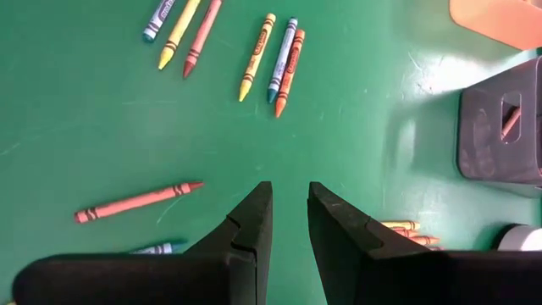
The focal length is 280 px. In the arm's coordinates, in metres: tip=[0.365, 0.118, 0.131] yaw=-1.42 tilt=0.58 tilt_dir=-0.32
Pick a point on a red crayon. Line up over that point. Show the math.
Red crayon: at (135, 202)
Where the gripper would land: (236, 194)
Error right in the picture ≈ -0.078 m
Error up in the picture ≈ -0.006 m
Picture right, in the arm's axes = (cos(yaw), sin(yaw)) = (cos(-1.42), sin(-1.42)) = (0.150, -0.989)
Picture up, in the arm's axes = (-sin(yaw), cos(yaw)) = (0.989, 0.150)
Move = error right × picture right + error up × picture up = -0.078 × (0.150, -0.989) + (-0.006) × (0.989, 0.150) = (-0.018, 0.076) m
Target = tip + move = (0.365, 0.118) + (-0.018, 0.076) = (0.347, 0.194) m
Length of the move = √((-0.018)² + 0.076²) = 0.078 m
Lined up before moving (within 0.02 m)? 0.078 ≥ 0.02, so no
